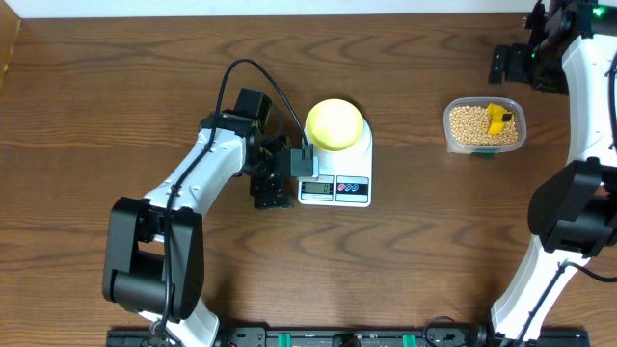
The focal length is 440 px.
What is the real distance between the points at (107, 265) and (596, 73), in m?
0.602
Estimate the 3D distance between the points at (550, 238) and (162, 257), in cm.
46.3
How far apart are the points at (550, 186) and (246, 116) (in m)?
0.442
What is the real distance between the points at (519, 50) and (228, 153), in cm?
51.9
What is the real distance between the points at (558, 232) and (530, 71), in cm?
30.9
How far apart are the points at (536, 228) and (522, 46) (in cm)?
34.8
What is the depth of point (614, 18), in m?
0.551
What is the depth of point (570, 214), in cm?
50.8
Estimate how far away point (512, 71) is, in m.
0.738
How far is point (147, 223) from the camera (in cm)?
49.3
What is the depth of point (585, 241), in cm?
53.5
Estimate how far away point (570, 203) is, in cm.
49.8
